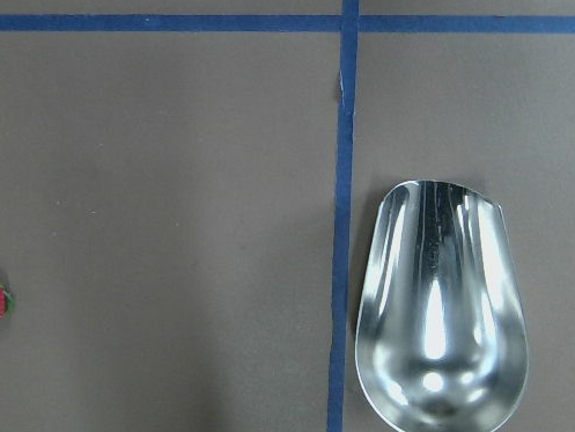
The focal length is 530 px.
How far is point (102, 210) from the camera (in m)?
0.342
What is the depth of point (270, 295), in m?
0.344
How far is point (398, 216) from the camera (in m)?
0.326
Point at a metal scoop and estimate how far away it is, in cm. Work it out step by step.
Pixel: (442, 323)
Endpoints: (355, 333), (526, 333)
Size in the image = 526 - 355 = 171 px
True size: about 10.0 cm
Distance = focal length * true size / size in the image = 530 * 10.0 / 171 = 31.0 cm
